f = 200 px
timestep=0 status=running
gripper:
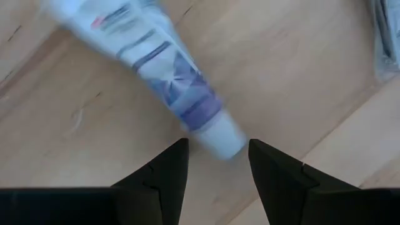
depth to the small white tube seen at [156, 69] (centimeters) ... 8.2
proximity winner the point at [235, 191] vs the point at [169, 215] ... point at [169, 215]
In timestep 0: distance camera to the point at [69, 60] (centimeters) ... 9.1
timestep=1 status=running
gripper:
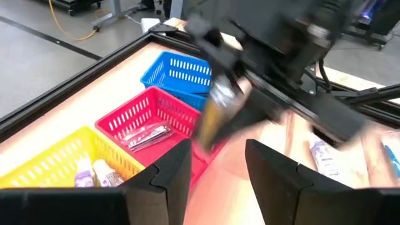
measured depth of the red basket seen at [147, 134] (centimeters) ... 31.5
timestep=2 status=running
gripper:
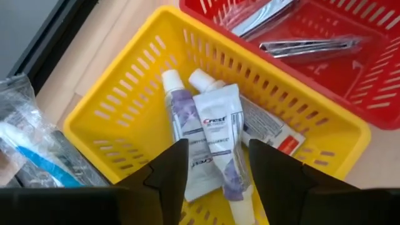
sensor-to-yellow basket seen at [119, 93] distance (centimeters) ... 15.2
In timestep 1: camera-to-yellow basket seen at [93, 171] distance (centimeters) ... 25.7
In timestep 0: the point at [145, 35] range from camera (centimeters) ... 8.0
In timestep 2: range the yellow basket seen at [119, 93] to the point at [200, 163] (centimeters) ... 8.1
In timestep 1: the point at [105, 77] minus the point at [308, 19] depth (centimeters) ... 29.3
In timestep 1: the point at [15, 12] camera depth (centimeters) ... 223.0
